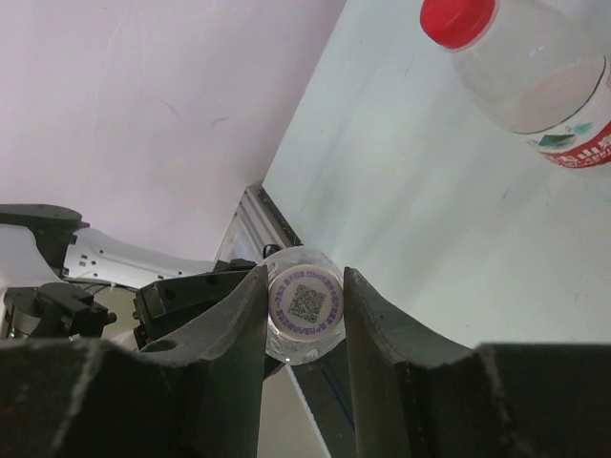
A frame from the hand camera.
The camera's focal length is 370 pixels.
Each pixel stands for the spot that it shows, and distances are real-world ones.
dist the spot at column 261, row 166 to the spot at column 479, row 193? -> 549 mm.
Distance of the spot at column 418, row 22 from the lens? -> 512 mm.
Is the spot at column 80, row 183 less than 300 mm from the camera? Answer yes or no. -> No.
For this image, determine the depth of the spot at column 276, row 426. -> 601 mm.
What distance is there between the spot at column 363, row 130 and the spot at column 495, row 268? -> 297 mm.
Tell me the depth offset from the spot at column 495, row 268 to the spot at column 261, row 166. -> 483 mm.
